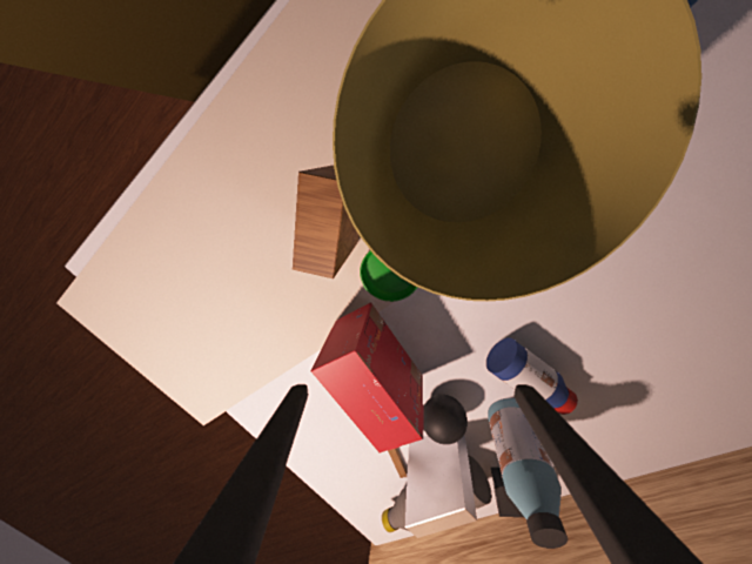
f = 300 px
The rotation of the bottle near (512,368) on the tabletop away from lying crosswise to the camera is 36 degrees.
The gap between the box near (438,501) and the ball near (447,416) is 1.3 cm.
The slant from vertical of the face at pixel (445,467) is 0 degrees.
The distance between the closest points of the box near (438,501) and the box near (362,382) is 9.1 cm.
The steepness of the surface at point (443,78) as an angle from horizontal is 0 degrees.
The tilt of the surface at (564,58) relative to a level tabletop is 82 degrees.
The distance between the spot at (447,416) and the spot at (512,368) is 9.6 cm.
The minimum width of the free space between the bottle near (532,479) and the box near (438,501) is 4.1 cm.
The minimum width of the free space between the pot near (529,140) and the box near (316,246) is 0.8 cm.
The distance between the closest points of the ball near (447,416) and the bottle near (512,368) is 6.0 cm.
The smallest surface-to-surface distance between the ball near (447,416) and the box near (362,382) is 2.1 cm.
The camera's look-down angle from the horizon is 65 degrees.
